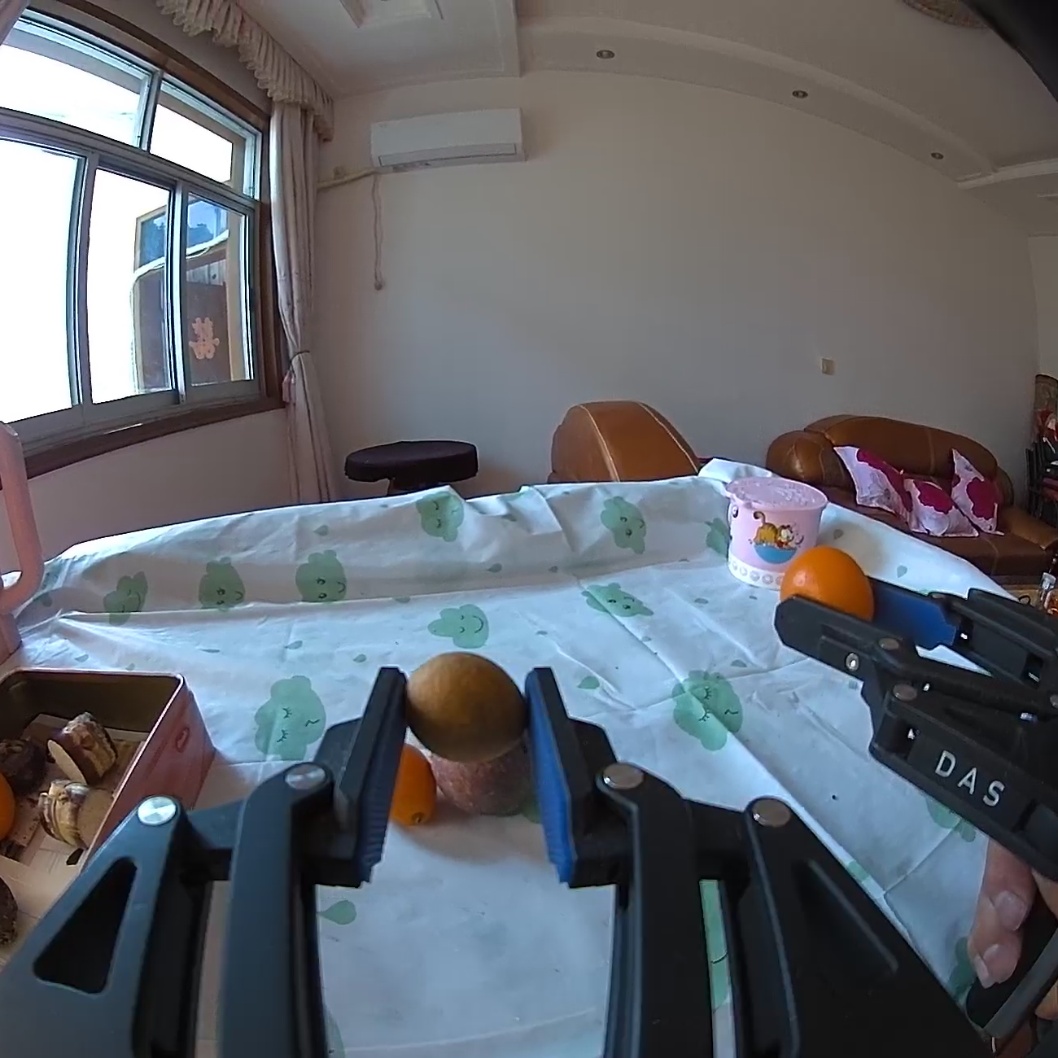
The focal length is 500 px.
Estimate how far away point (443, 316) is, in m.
2.319
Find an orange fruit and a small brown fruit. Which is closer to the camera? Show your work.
Orange fruit: pixel (824, 574), depth ≈ 13.6 cm
Small brown fruit: pixel (467, 710), depth ≈ 10.5 cm
Compare the depths: 10.5 < 13.6
Closer to the camera: small brown fruit
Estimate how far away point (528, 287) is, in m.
2.222
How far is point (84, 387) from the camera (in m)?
1.087
